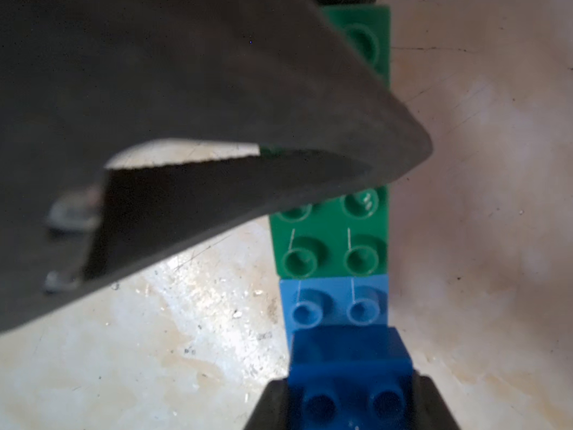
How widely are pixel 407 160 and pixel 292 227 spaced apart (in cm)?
4.0

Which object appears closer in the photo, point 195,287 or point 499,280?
point 499,280

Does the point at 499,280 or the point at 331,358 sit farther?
the point at 499,280

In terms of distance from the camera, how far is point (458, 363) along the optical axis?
175 millimetres

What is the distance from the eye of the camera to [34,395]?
0.212m

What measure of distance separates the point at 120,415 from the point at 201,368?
4.7 cm

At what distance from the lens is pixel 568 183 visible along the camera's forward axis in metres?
0.160

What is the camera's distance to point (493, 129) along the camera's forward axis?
16.5 cm

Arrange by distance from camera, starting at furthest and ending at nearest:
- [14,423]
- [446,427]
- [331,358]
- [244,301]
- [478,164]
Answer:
[14,423] → [244,301] → [478,164] → [331,358] → [446,427]

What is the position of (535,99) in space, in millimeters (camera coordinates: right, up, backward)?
(123, 53, -160)

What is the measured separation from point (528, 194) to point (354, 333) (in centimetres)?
12.3

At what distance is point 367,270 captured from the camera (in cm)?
10.5

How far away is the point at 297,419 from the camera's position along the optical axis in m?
0.093

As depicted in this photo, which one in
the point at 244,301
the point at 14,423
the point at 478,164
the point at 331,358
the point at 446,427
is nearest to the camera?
the point at 446,427

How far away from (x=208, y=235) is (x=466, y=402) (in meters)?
0.172

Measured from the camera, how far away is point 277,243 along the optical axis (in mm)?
108

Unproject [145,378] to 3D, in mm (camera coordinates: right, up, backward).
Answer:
(-69, -77, -202)

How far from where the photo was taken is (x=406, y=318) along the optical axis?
0.178m

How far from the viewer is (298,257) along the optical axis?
0.109m

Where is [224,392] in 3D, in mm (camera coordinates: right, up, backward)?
(-29, -84, -196)

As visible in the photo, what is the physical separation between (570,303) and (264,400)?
0.164 m

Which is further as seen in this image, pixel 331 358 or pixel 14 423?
pixel 14 423

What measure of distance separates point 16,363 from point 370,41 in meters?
0.229
